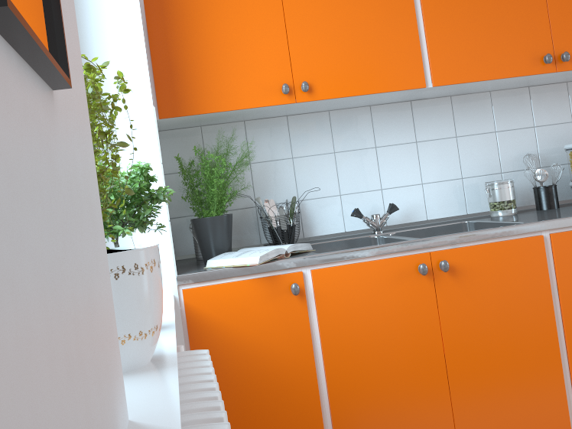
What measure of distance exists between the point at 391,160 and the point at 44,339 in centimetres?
266

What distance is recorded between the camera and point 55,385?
44cm

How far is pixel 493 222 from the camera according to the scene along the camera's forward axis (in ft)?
8.70

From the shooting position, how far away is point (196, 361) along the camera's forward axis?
1.56 meters

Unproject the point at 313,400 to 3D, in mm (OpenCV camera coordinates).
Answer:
(88, 606, 2248)

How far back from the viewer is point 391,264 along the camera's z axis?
2.29 metres

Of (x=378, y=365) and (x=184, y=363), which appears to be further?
(x=378, y=365)

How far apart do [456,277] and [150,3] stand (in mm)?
1469

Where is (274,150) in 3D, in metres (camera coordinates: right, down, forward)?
(-0.05, -0.28, 2.90)

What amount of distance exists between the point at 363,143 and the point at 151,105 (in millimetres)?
1121

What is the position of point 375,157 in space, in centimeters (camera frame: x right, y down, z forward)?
(39, -25, 298)

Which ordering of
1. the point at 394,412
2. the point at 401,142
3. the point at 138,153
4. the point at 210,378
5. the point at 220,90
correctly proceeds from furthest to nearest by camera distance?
the point at 401,142 > the point at 220,90 > the point at 394,412 > the point at 138,153 > the point at 210,378

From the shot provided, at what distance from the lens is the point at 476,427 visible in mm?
2343

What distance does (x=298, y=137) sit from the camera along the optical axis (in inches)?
115

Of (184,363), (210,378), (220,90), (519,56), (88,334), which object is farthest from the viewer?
(519,56)

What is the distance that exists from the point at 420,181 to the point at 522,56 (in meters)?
0.67

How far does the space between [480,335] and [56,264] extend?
2056 millimetres

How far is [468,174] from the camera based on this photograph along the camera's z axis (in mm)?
3051

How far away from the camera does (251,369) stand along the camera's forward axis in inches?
87.1

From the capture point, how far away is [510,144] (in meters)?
3.09

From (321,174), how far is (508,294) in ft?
3.10

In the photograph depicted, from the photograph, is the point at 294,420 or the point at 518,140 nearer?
the point at 294,420

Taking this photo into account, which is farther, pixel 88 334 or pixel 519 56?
pixel 519 56
